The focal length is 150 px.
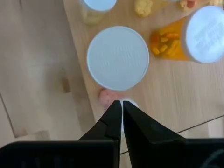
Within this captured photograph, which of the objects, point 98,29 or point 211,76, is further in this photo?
point 211,76

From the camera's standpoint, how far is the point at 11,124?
7.82 inches

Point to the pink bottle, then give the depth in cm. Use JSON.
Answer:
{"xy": [107, 95], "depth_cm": 17.5}

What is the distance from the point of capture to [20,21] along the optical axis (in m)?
0.18

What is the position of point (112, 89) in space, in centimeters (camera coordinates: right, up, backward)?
(0.0, -0.4, -10.5)

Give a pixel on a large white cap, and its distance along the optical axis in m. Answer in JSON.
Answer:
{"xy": [118, 57], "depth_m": 0.103}

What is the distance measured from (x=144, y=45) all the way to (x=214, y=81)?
16.0 centimetres

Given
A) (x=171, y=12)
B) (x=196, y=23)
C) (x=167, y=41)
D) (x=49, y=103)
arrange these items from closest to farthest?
(x=196, y=23)
(x=167, y=41)
(x=171, y=12)
(x=49, y=103)

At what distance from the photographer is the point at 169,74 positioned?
19.1 cm

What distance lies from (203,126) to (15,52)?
0.33m

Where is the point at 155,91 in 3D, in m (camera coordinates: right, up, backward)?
(0.055, -0.010, -0.190)

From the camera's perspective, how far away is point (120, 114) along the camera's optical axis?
0.08 meters

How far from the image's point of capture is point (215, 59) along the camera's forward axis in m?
0.12

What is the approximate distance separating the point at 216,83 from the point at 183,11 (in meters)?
0.11

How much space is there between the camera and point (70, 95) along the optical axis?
21.0cm

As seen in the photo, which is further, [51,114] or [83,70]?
[51,114]

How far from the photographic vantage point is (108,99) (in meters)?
0.18

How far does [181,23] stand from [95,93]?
109mm

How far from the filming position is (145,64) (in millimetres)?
108
